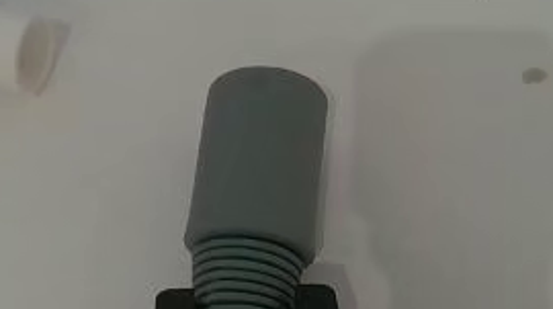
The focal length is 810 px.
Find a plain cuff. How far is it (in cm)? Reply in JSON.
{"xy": [263, 160], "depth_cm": 17.1}
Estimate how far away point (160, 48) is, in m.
0.20
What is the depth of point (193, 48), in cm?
20.2
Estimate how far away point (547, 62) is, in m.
0.18
